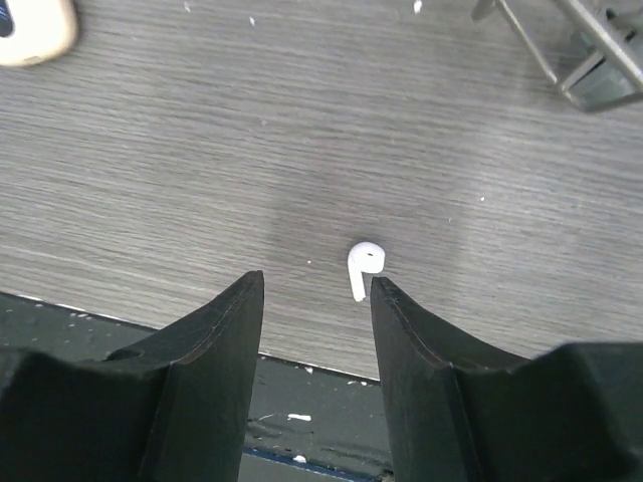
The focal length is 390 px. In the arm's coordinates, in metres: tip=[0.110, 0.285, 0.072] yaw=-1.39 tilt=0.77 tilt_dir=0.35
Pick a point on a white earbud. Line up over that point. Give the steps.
White earbud: pixel (367, 255)
Spot straight below the gripper: (335, 261)
Offset right in the image ~ 0.016 m
Offset up in the image ~ 0.006 m
Image right, in the arm's axes = (cos(yaw), sin(yaw)) = (cos(-1.39), sin(-1.39)) = (0.180, -0.984)
Image up, in the arm's axes = (-sin(yaw), cos(yaw)) = (0.984, 0.180)
Move = offset right * image right + offset up * image up = 0.016 * (0.180, -0.984) + 0.006 * (0.984, 0.180) = (0.009, -0.015) m
Goal = tip + move = (0.110, 0.285) + (0.009, -0.015) = (0.119, 0.270) m
Distance to move = sqrt(0.009**2 + (-0.015)**2) = 0.017 m
Lined up to begin with (within 0.02 m)? 0.017 < 0.02, so yes
